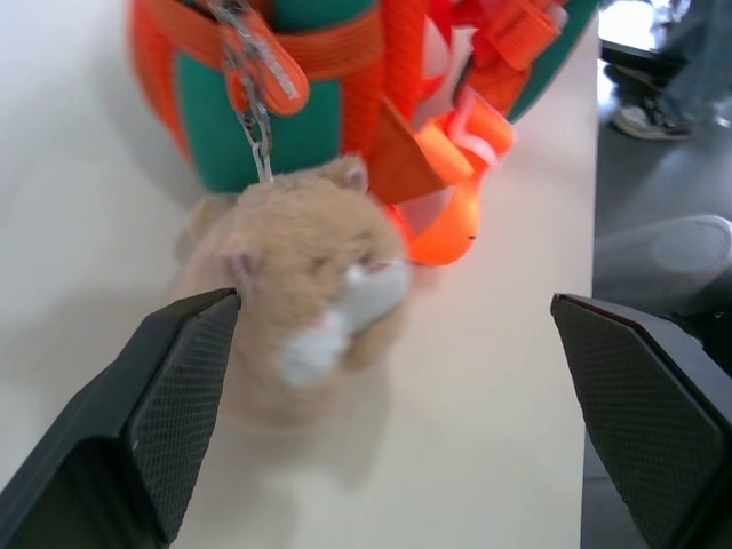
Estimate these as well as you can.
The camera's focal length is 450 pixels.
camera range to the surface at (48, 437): 6.0 centimeters.
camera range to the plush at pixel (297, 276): 12.3 centimeters.
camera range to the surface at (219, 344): 9.1 centimeters.
